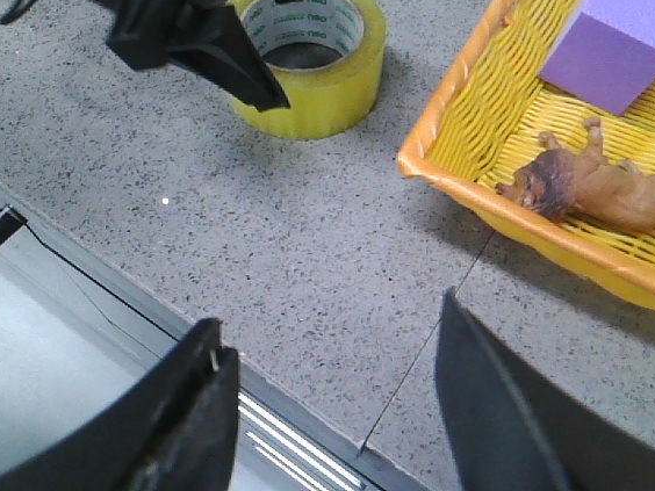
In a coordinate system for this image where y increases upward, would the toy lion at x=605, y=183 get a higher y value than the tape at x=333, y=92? no
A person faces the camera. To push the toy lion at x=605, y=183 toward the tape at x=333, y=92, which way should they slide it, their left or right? right
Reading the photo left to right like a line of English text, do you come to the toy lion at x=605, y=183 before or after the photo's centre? after
